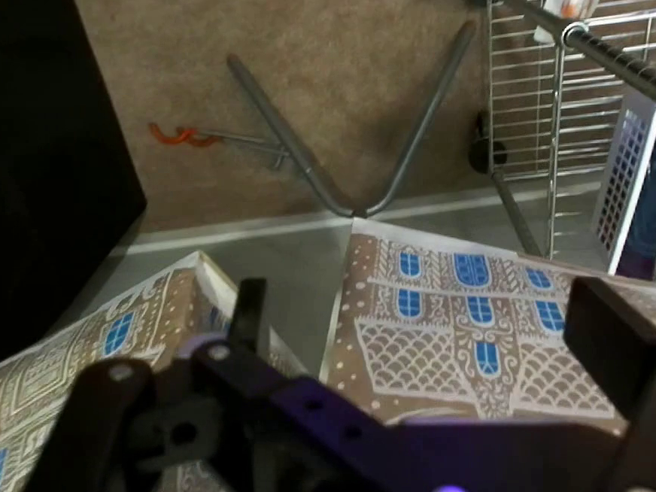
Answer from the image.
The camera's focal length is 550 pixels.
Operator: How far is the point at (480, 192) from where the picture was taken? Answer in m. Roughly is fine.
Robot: 1.47 m.
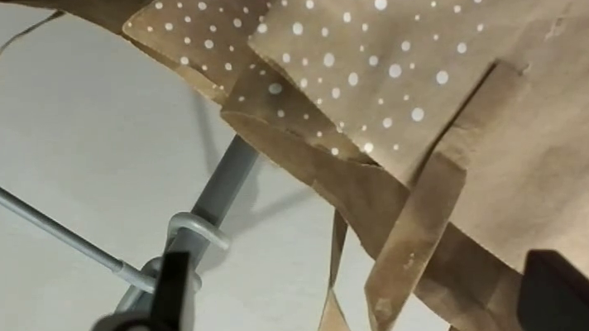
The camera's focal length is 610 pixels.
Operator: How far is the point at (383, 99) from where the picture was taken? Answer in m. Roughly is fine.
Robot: 0.26 m.
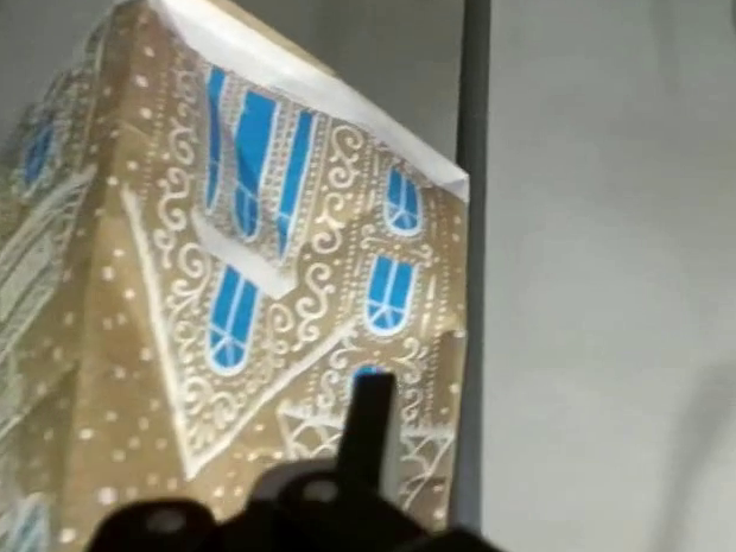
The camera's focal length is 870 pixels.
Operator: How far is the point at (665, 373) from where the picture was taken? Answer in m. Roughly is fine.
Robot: 0.79 m.
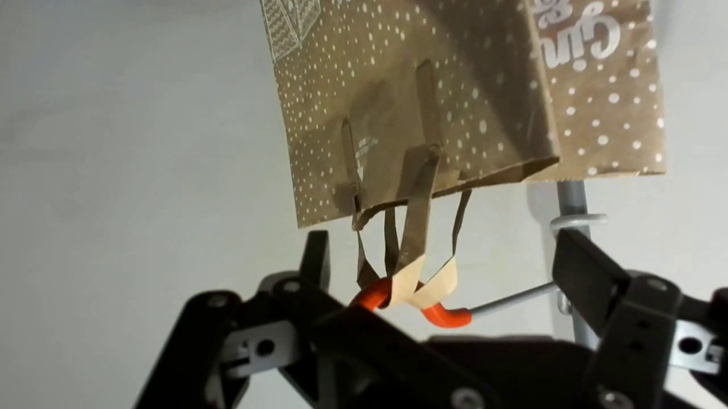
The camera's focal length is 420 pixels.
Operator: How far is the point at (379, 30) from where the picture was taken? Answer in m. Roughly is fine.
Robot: 0.28 m.
